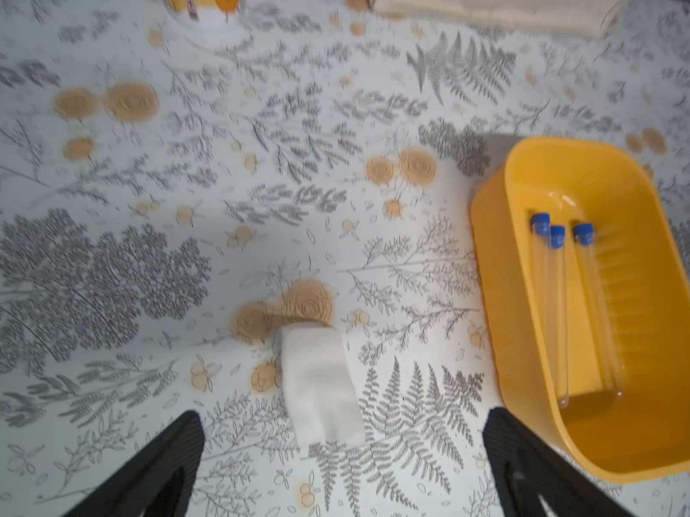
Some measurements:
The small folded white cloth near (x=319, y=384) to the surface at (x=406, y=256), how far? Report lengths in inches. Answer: 4.9 inches
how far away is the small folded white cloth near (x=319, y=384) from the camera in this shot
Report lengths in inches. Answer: 8.7 inches
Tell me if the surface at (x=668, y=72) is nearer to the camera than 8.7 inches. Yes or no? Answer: No
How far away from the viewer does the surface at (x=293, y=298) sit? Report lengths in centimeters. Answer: 23.3 centimeters
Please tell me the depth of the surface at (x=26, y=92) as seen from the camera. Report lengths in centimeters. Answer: 22.2 centimeters
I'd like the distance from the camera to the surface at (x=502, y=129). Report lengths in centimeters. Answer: 33.2 centimeters
